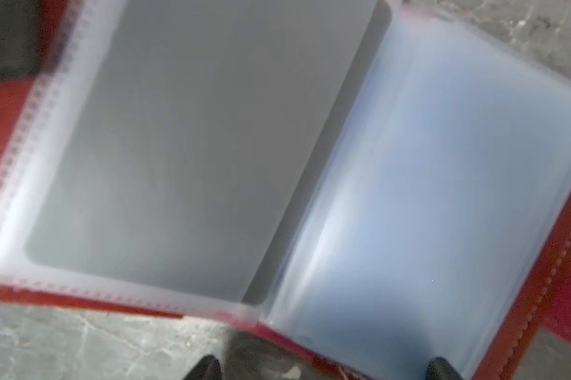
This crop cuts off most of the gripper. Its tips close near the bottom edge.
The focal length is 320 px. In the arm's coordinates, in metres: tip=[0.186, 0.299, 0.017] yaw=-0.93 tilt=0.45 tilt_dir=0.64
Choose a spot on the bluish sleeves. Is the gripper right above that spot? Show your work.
Bluish sleeves: pixel (430, 202)
Where the gripper would land: (321, 358)
Offset right in the picture ≈ 0.032 m
Offset up in the picture ≈ 0.047 m
Picture right, in the arm's axes = (cos(yaw), sin(yaw)) = (cos(-0.93), sin(-0.93)) = (0.598, -0.802)
Picture up, in the arm's axes = (-sin(yaw), cos(yaw)) = (0.802, 0.598)
Move = offset right × picture right + offset up × picture up = 0.032 × (0.598, -0.802) + 0.047 × (0.802, 0.598) = (0.057, 0.002) m
Goal = tip + move = (0.186, 0.299) + (0.057, 0.002) = (0.243, 0.301) m
Distance to move = √(0.057² + 0.002²) = 0.057 m
Lined up (within 0.02 m)? 0.057 ≥ 0.02, so no
